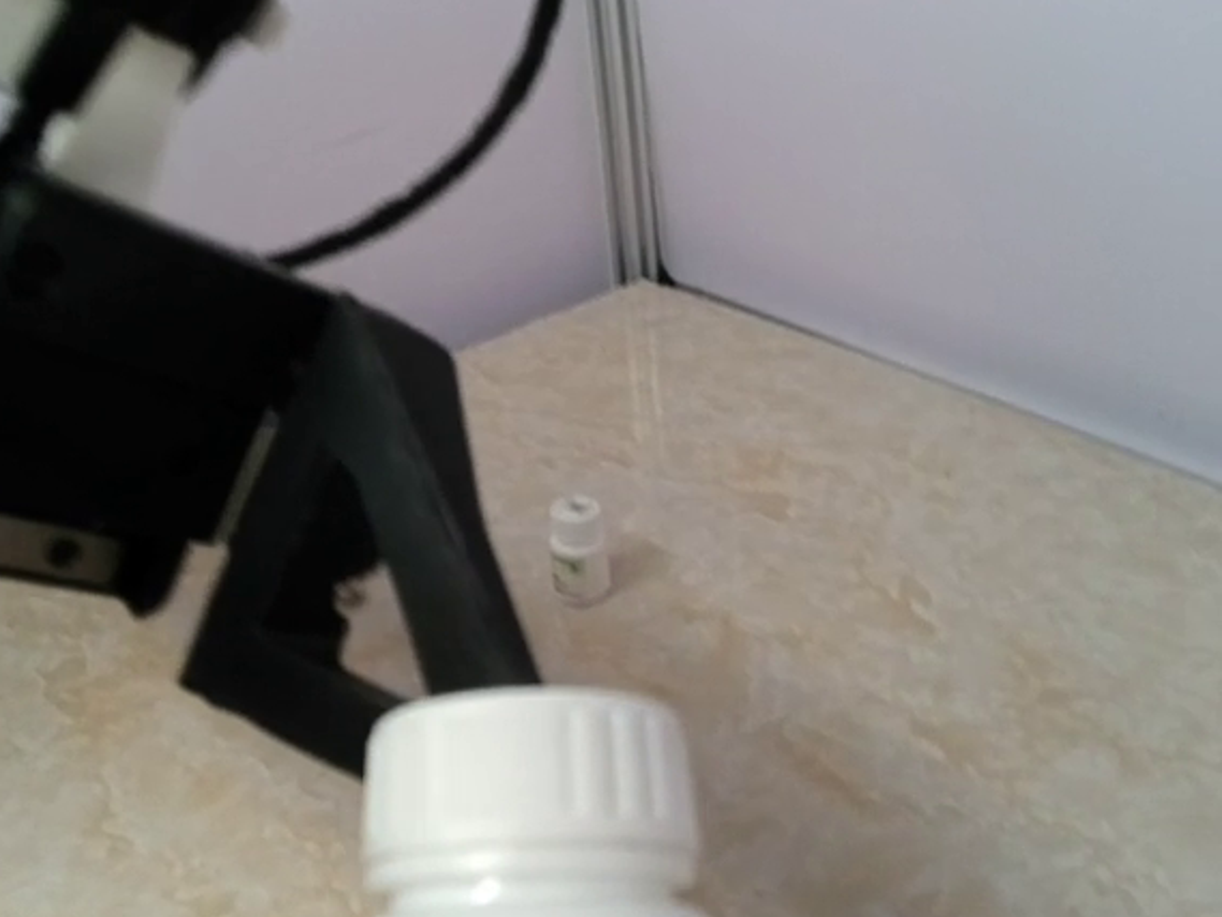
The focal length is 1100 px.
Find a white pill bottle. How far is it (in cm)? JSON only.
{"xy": [531, 814], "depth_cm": 8.2}
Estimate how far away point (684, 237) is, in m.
0.964
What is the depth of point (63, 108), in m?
0.142
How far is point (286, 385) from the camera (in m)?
0.167
